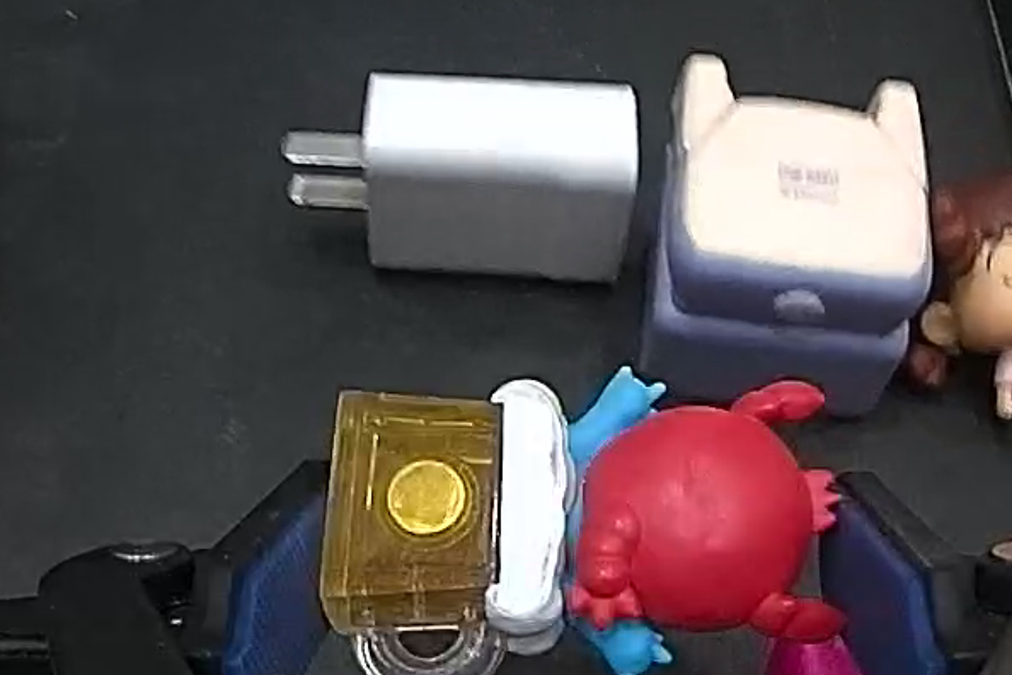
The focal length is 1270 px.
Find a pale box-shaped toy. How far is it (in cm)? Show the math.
Pixel: (789, 254)
Endpoints: (657, 219), (933, 256)
Size in pixels = sqrt((933 - 657)^2 + (256 - 219)^2) = 278 px
Real size: about 4.5 cm
Depth = focal length * real size / size in pixels = 1270 * 4.5 / 278 = 20.6 cm
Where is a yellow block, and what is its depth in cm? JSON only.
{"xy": [416, 507], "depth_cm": 12.2}
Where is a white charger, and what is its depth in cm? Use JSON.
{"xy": [500, 174], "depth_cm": 21.5}
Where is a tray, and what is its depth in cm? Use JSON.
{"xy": [140, 254], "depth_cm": 23.6}
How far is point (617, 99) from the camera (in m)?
0.223
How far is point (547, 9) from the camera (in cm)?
28.3
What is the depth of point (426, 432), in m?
0.128
